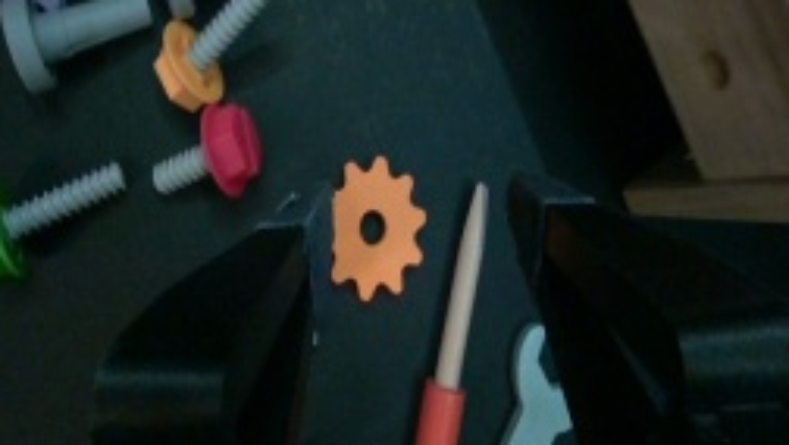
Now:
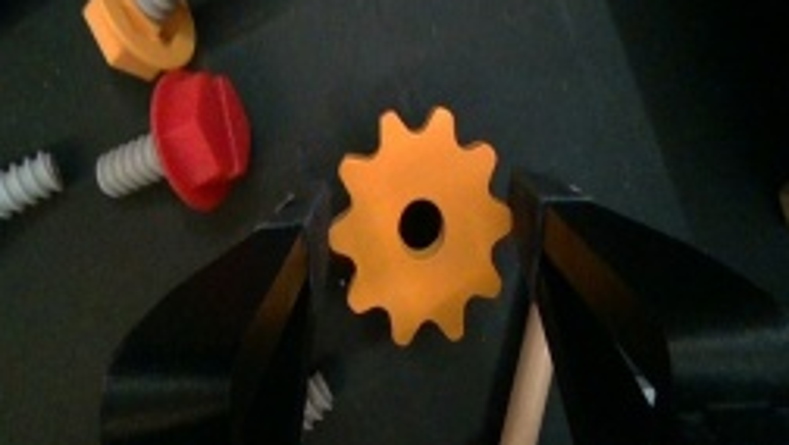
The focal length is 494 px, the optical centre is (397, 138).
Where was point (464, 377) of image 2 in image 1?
[411, 323]
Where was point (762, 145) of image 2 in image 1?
[611, 158]
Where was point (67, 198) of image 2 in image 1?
[128, 196]
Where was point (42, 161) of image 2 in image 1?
[114, 167]
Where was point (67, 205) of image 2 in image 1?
[128, 201]
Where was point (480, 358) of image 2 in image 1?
[422, 309]
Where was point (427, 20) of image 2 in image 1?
[381, 74]
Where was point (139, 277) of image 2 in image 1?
[178, 252]
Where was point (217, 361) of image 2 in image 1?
on the gripper
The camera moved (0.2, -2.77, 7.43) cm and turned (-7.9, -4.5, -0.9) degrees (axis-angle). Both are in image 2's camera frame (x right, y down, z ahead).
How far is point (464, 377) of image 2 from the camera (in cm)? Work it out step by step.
Match in image 1: (411, 323)
Lens distortion: small, but non-square pixels can throw off triangulation
Depth ≈ 16.9 cm
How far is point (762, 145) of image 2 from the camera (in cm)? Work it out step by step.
Match in image 1: (611, 158)
Lens distortion: small
With the camera's turn undone = (611, 158) rotated by (7.9, 4.5, 0.9) degrees = (660, 93)
Shift in x = 660 - 762 = -102 px
Pixels from centre = 660 - 397 = 263 px
Depth = (focal length * move right - pixels from centre * move ahead) / shift = (494 * 0.2 - 263 * 7.43) / (-102) = (98.8 - 1954.09) / (-102) = -1855.29 / (-102) = 18.2 cm
